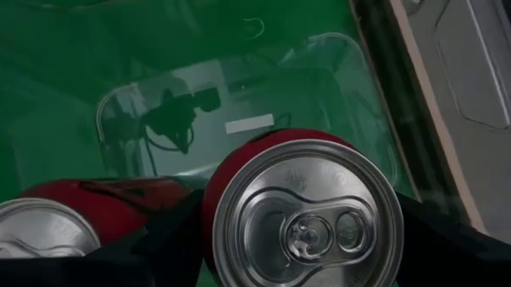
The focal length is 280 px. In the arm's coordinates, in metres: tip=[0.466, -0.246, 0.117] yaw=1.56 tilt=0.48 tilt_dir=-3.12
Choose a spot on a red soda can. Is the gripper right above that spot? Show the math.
Red soda can: at (305, 223)
Spot straight below the gripper: (287, 199)
Offset right in the picture: about 0.002 m
Offset up in the picture: about -0.004 m
Picture right, in the arm's axes = (cos(yaw), sin(yaw)) = (cos(1.56), sin(1.56)) = (0.011, 1.000)
Picture up, in the arm's axes = (-sin(yaw), cos(yaw)) = (-1.000, 0.011)
Move = offset right * picture right + offset up * picture up = 0.002 * (0.011, 1.000) + (-0.004) * (-1.000, 0.011) = (0.004, 0.002) m
New position = tip + move = (0.466, -0.246) + (0.004, 0.002) = (0.470, -0.244) m
Distance to move = sqrt(0.004^2 + 0.002^2) = 0.004 m
Lined up (within 0.02 m)? 0.004 < 0.02, so yes
